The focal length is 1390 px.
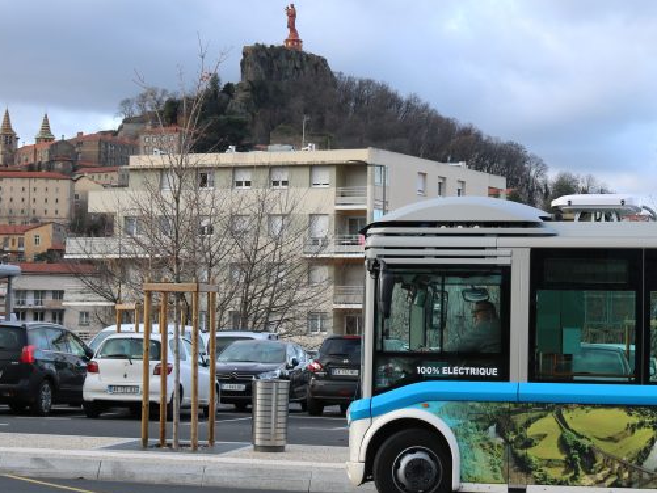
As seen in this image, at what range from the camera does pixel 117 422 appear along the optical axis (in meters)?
23.6

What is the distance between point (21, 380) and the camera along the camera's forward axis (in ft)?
81.6

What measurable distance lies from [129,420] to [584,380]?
13835 mm

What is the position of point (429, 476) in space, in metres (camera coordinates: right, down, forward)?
(0.93, 2.12, 12.94)

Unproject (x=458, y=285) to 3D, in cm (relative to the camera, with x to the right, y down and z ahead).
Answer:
(121, 36, 1295)

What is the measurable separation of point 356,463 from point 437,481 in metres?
0.78

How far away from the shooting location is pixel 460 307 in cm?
1296

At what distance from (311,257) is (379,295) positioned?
54.7m

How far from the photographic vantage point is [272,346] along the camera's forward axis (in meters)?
28.7

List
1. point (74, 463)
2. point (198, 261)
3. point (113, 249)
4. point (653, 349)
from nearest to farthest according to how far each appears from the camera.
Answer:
point (653, 349) < point (74, 463) < point (198, 261) < point (113, 249)

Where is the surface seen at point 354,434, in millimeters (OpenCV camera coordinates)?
(248, 1761, 13158)

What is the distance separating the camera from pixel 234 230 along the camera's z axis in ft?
177

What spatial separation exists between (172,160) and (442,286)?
1368 inches

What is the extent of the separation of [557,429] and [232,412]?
625 inches

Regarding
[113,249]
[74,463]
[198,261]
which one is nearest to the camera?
[74,463]

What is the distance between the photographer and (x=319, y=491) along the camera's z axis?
1448cm

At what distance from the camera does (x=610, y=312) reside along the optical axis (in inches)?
498

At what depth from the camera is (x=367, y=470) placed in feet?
43.0

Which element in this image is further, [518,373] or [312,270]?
[312,270]

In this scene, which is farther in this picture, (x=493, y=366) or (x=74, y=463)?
(x=74, y=463)

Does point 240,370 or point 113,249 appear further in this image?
point 113,249

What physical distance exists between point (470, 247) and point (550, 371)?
136 cm

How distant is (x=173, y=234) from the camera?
141 ft
